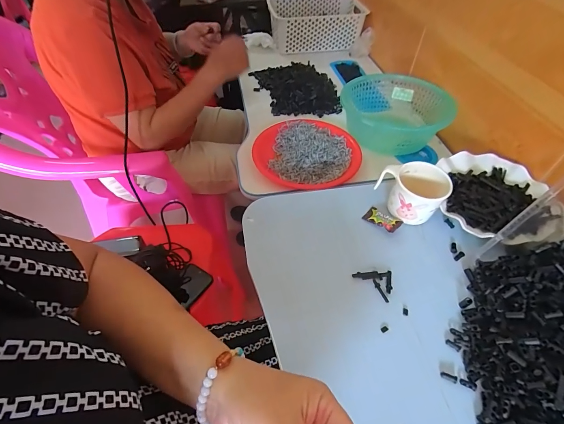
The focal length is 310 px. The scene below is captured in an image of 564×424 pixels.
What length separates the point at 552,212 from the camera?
1.548ft

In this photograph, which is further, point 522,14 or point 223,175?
point 223,175

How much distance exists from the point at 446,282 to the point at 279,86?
0.68 metres

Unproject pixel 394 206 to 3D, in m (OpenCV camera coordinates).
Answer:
(0.170, -0.009, 0.471)

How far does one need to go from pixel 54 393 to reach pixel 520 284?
481 mm

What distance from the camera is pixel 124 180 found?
0.77m

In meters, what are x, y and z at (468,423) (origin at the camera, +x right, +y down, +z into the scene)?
(0.195, 0.222, 0.326)

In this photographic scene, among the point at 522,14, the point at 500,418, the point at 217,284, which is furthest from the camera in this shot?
the point at 217,284

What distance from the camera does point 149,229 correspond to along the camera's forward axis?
0.80 m

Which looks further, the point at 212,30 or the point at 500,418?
the point at 212,30

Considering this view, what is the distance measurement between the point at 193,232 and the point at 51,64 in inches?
20.47

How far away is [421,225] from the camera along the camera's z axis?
0.48m

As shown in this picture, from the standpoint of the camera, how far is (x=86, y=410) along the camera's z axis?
0.18m

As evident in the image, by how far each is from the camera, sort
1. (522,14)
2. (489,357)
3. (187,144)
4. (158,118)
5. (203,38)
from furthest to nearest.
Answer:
1. (187,144)
2. (203,38)
3. (158,118)
4. (522,14)
5. (489,357)

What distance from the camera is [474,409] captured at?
33.4cm

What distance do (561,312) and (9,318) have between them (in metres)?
0.52

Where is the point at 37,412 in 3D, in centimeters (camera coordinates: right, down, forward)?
(-13.3, 10.9, 16.2)

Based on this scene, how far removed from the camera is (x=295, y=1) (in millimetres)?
1072

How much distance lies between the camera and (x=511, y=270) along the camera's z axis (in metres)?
0.41

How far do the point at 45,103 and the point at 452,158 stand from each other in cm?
119.2

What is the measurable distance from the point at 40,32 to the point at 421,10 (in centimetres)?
103.0

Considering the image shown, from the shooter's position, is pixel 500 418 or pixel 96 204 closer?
pixel 500 418

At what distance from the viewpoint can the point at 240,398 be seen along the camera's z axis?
0.749 feet
